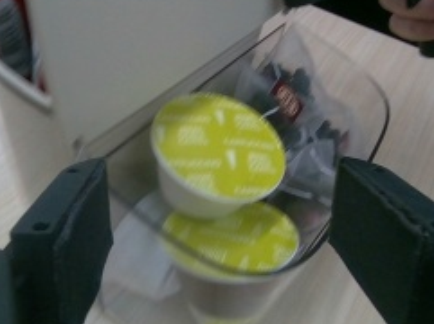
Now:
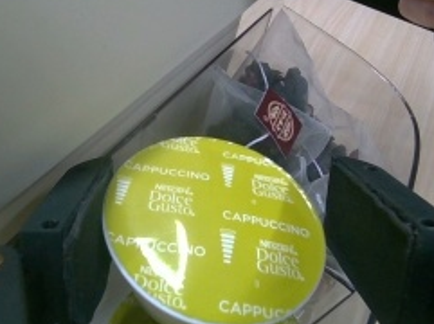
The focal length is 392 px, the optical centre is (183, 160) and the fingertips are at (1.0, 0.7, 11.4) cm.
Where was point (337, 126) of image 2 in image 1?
[332, 111]
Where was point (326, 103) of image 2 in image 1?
[324, 95]
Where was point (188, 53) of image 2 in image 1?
[222, 52]
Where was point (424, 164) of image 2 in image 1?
[416, 163]
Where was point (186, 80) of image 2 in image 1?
[221, 67]
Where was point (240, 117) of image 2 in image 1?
[259, 98]
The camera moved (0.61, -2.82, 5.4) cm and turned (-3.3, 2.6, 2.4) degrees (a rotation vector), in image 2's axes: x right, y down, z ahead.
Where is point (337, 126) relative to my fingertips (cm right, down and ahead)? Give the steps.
In image 1: (332, 111)
Lens distortion: small
Without the rotation = (332, 111) rotated by (3.3, -2.6, -2.4) degrees = (311, 83)
Parallax in y = 83 - 126 = -43 px
Pixels from centre = 83 - 160 = -77 px
Depth = (focal length * move down - pixels from centre * move ahead) / parallax = (392 * (-2.82) - (-77) * 5.4) / (-43) = (-1105.44 - (-415.8)) / (-43) = -689.64 / (-43) = 16.0 cm
Right of the camera = (x - centre x) * depth / focal length = (337 - 183) * 16.0 / 392 = 6.3 cm
Down from the camera = (y - centre y) * depth / focal length = (126 - 160) * 16.0 / 392 = -1.4 cm
From the fingertips = (right, down, depth) - fingertips = (6.3, -1.4, 16.0) - (1.0, 0.7, 11.4) = (5.3, -2.1, 4.6) cm
If I closed now, would that point be between the fingertips? no
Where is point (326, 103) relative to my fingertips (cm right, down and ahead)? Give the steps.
In image 1: (324, 95)
Lens distortion: small
Without the rotation = (324, 95) rotated by (3.3, -2.6, -2.4) degrees = (302, 67)
Parallax in y = 67 - 103 = -36 px
Pixels from centre = 67 - 160 = -93 px
Depth = (focal length * move down - pixels from centre * move ahead) / parallax = (392 * (-2.82) - (-93) * 5.4) / (-36) = (-1105.44 - (-502.2)) / (-36) = -603.24 / (-36) = 16.8 cm
Right of the camera = (x - centre x) * depth / focal length = (326 - 183) * 16.8 / 392 = 6.1 cm
Down from the camera = (y - centre y) * depth / focal length = (103 - 160) * 16.8 / 392 = -2.4 cm
From the fingertips = (right, down, depth) - fingertips = (6.1, -2.4, 16.8) - (1.0, 0.7, 11.4) = (5.1, -3.1, 5.4) cm
If I closed now, would that point be between the fingertips? no
